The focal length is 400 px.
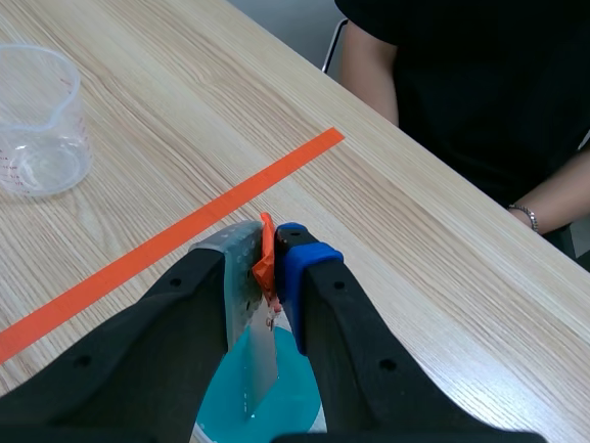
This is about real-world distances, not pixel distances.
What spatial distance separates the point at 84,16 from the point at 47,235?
303mm

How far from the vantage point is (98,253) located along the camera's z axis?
31.5 cm

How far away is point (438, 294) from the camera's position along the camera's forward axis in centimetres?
34.1

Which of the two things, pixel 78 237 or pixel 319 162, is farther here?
pixel 319 162

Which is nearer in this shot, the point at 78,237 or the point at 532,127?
the point at 78,237

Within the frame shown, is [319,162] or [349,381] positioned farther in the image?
[319,162]

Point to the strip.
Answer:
[261,353]

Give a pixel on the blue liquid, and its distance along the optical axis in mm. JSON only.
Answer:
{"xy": [286, 396], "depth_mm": 256}

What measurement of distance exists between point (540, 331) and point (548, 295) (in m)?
0.04

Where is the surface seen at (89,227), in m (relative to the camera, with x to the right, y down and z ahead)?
(-0.166, 0.005, 0.326)

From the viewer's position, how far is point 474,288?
13.75 inches

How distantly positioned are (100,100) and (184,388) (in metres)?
0.40

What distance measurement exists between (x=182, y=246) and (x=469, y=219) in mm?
274

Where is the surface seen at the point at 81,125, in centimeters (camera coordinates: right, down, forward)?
(-16.2, -7.3, 30.8)

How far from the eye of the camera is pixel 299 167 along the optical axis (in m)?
0.40

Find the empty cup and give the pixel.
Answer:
(31, 124)

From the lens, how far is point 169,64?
45.2cm

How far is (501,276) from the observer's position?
360 mm

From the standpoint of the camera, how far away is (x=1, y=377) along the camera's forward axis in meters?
0.26

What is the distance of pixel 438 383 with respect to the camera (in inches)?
11.68
